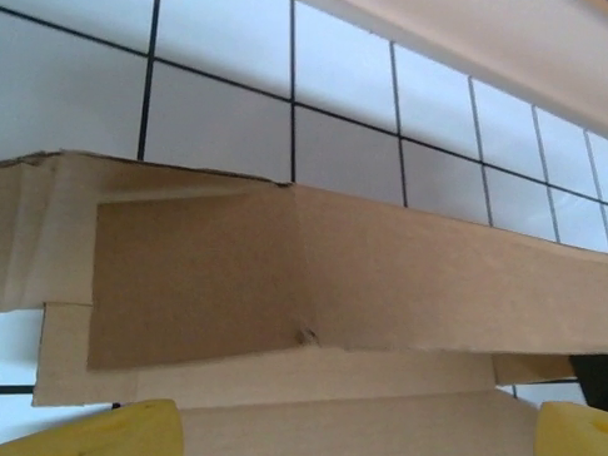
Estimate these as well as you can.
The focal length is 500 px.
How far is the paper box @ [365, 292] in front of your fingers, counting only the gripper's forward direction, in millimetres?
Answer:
Around 59 mm to go.
